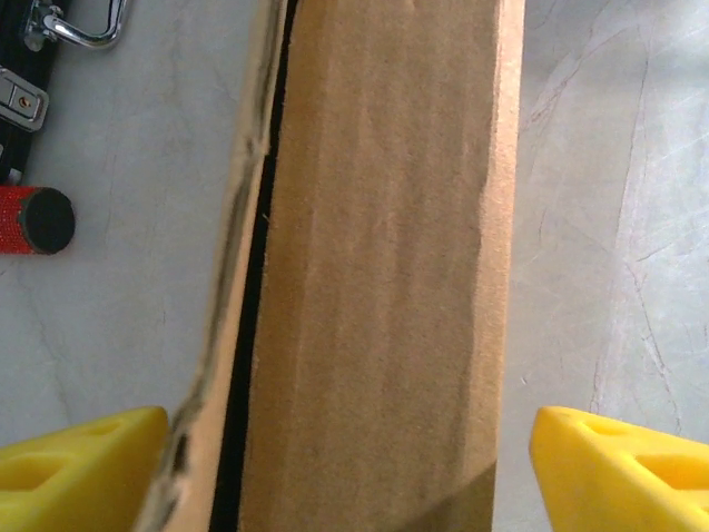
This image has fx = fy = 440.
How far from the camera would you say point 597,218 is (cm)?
That's 23.1 cm.

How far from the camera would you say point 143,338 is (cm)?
That's 25.3 cm.

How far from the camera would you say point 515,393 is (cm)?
That's 22.6 cm.

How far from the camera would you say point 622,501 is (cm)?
That's 6.5 cm.

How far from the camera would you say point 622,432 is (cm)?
That's 7.8 cm.

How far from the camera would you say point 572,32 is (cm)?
That's 24.2 cm.

